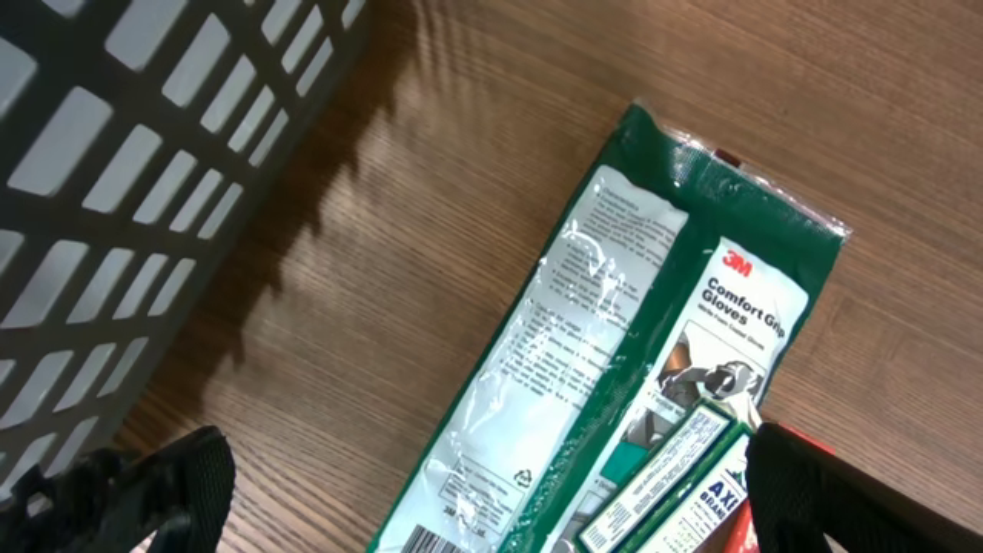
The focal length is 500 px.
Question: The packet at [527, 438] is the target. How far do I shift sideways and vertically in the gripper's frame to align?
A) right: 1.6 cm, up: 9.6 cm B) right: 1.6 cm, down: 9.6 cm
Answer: B

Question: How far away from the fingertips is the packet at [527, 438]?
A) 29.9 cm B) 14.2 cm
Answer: B

